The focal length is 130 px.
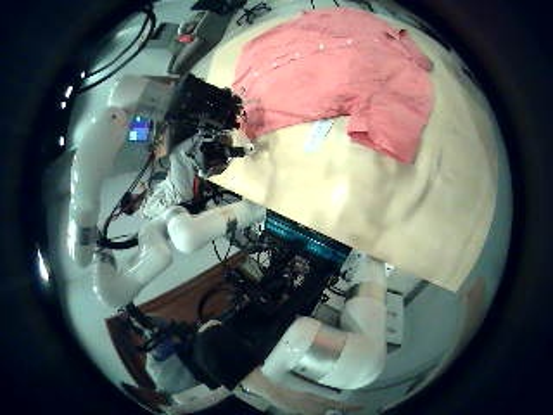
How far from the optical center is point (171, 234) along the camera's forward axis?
288 millimetres

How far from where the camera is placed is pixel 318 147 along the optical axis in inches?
11.31

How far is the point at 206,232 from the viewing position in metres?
0.335

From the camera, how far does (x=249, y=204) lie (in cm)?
47.6

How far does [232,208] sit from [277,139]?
26.3 cm

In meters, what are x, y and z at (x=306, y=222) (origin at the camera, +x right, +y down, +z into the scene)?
(0.096, 0.051, 0.357)

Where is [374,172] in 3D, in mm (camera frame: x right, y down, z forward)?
(214, -67, 227)

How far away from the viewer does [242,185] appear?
48.3 cm

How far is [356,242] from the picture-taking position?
28.2 cm

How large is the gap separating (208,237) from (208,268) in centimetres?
143.8

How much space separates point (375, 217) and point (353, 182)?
94 millimetres

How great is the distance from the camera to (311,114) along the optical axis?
0.854 ft

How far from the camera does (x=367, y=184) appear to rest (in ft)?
0.794

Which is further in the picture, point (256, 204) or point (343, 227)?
point (256, 204)

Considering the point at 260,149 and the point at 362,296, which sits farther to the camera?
the point at 260,149

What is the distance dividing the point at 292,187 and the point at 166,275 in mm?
1752

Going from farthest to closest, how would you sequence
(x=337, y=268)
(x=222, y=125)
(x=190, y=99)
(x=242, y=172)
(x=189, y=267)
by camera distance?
(x=189, y=267)
(x=242, y=172)
(x=337, y=268)
(x=222, y=125)
(x=190, y=99)

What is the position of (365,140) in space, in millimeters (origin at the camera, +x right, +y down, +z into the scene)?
(186, -126, 210)

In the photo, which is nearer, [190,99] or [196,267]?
[190,99]

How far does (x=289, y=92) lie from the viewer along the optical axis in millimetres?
275

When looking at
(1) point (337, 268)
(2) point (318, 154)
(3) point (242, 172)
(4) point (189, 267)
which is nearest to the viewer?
(2) point (318, 154)

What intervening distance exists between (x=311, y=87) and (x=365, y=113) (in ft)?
0.469

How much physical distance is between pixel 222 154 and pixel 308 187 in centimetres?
22.5
